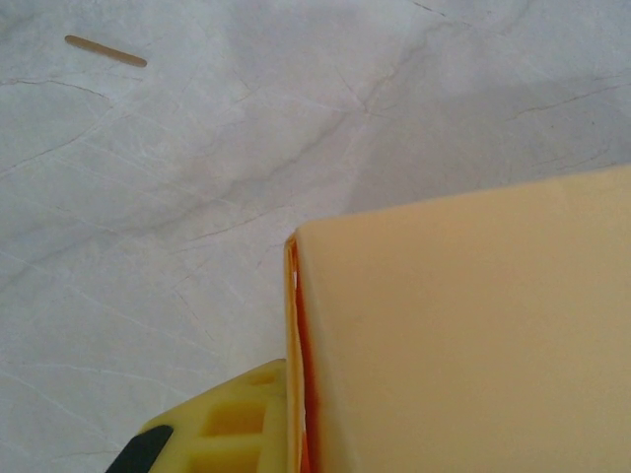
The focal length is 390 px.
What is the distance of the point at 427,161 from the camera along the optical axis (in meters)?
0.176

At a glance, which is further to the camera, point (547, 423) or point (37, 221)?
point (37, 221)

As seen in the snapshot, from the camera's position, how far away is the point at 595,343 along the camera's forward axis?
0.115 m

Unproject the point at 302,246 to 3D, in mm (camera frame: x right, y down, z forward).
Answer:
(-3, 4, 156)

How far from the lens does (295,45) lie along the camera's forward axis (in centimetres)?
18.6

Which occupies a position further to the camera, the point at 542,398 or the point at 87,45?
the point at 87,45

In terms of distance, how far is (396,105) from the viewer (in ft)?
0.596

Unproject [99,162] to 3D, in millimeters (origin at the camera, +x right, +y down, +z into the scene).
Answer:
(-91, -33, 167)

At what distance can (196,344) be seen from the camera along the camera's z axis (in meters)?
0.152

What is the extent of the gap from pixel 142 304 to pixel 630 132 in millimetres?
238

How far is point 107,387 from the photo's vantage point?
146 mm

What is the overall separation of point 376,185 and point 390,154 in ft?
0.056

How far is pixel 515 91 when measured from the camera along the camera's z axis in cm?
18.8

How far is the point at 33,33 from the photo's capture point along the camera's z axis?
17.9 cm

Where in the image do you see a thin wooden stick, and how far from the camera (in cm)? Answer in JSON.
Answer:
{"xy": [105, 51], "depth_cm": 17.9}

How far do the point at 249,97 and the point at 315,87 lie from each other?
3.1 centimetres

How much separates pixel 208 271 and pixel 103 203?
5.4 centimetres

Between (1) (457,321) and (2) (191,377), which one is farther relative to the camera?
(2) (191,377)
